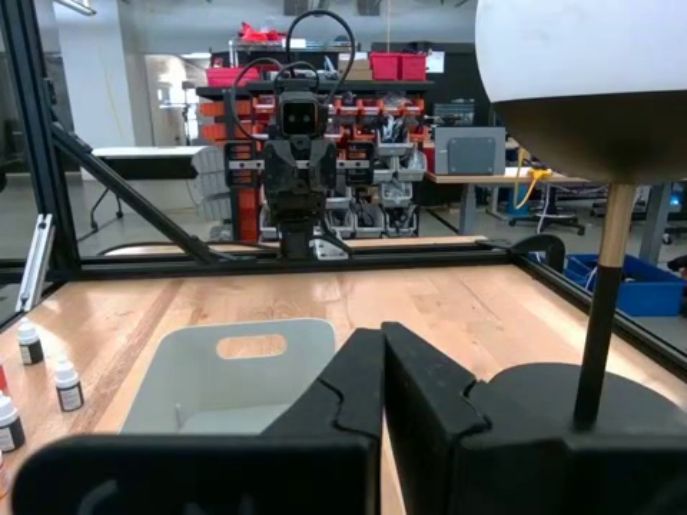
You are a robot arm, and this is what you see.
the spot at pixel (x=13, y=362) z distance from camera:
48.3 centimetres
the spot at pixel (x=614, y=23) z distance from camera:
22.1 centimetres
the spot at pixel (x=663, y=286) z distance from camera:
246.9 centimetres
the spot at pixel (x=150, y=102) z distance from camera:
453.0 centimetres
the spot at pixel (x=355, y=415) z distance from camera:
6.3 centimetres
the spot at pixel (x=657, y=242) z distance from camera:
279.0 centimetres
